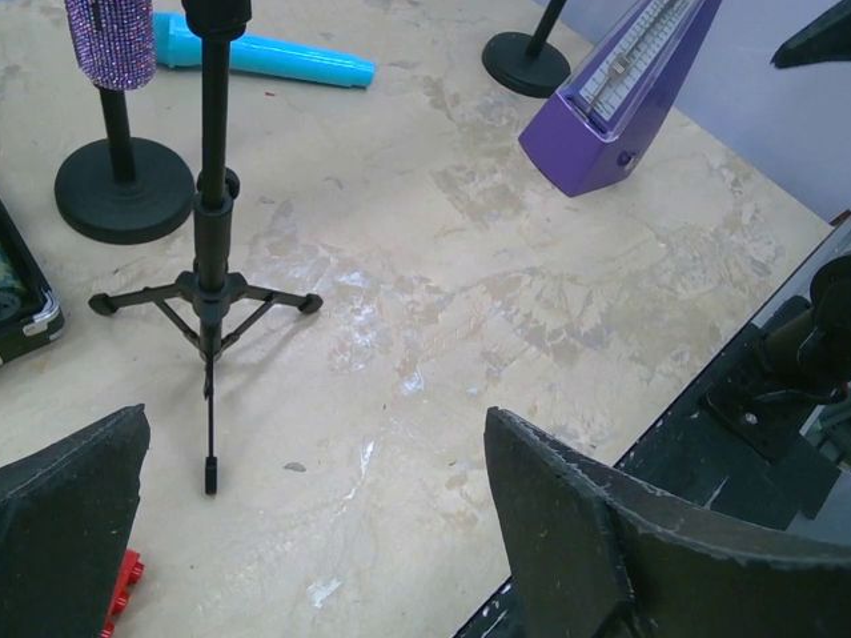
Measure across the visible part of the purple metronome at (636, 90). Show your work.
Physical size: about 9.5 cm
Edge pixels: (589, 54), (666, 114)
Size in pixels = sqrt((666 - 589)^2 + (114 - 54)^2) = 98 px
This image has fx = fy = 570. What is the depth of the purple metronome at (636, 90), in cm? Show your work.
Depth = focal length * physical size / size in pixels = 570 * 9.5 / 98 = 55.3 cm
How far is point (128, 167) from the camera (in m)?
0.449
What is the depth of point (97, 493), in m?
0.114
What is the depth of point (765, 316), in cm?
55.0
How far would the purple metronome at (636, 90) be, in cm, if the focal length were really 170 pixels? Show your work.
Depth = focal length * physical size / size in pixels = 170 * 9.5 / 98 = 16.5 cm
